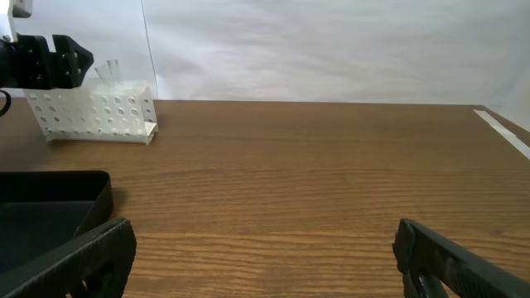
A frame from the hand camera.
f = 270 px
[request] Which side would I find the rack @ <94, 112> on relative to my fingers, left or right?
[reply] left
[request] i need the depth for the rack @ <94, 112>
Measure in cm. Digits only.
[reply] 43.5
